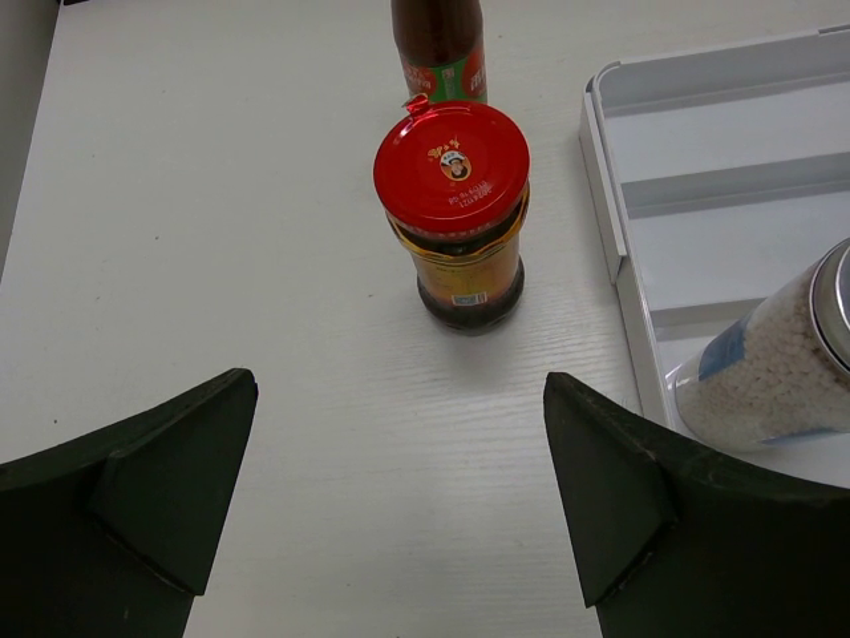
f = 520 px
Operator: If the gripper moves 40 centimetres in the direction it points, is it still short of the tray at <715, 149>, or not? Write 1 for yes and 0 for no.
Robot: 0
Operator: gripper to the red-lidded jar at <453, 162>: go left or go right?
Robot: right
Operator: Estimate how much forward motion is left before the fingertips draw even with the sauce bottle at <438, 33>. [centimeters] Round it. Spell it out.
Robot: twenty-two centimetres
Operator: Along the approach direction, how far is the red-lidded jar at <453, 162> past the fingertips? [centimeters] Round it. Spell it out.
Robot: eleven centimetres
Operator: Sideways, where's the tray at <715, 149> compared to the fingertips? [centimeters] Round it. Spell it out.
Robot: twenty centimetres to the right
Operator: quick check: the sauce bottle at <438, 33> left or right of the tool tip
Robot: right
